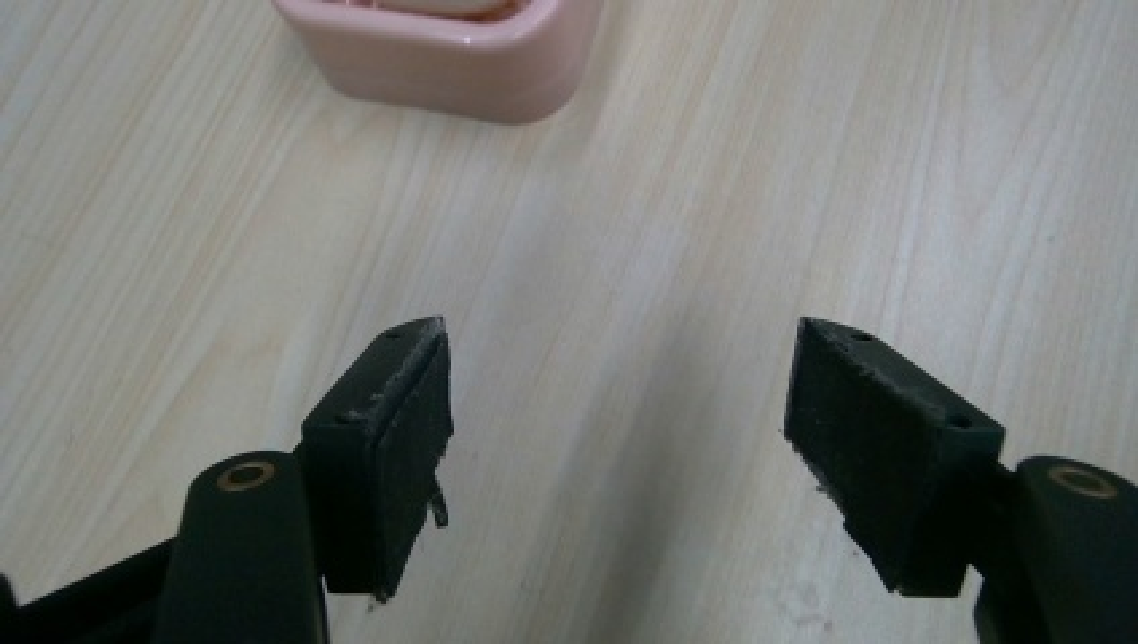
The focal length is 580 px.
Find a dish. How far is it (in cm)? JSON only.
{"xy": [444, 63], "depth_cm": 15.3}
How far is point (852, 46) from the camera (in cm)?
16.7
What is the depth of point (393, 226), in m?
0.170
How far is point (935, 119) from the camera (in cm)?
16.1
